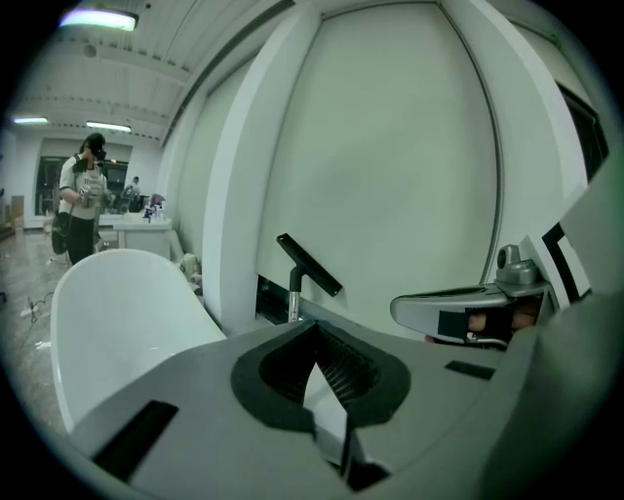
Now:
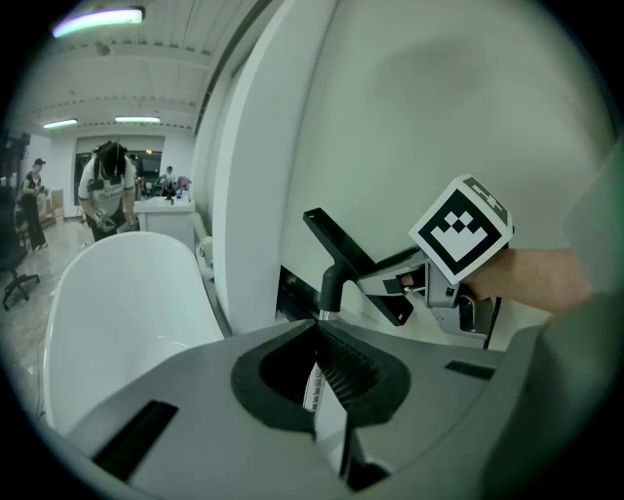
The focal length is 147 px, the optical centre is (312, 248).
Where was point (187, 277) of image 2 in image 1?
[178, 289]
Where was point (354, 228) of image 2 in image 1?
[307, 243]
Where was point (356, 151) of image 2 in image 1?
[307, 197]
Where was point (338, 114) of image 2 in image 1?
[297, 169]
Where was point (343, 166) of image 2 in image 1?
[300, 206]
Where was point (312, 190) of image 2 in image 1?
[282, 216]
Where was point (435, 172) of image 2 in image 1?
[348, 212]
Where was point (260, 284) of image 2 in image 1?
[245, 287]
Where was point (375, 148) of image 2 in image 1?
[318, 197]
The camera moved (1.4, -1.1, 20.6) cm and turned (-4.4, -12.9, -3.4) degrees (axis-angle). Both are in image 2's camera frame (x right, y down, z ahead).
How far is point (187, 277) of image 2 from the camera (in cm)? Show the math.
Match in image 1: (178, 289)
Lens distortion: too large to triangulate
Estimated depth ≈ 55.5 cm
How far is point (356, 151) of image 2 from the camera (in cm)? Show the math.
Match in image 1: (307, 197)
Lens distortion: too large to triangulate
Estimated depth ≈ 26.5 cm
